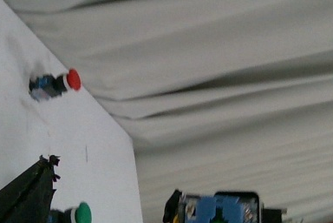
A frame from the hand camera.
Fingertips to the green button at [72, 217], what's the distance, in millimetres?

410

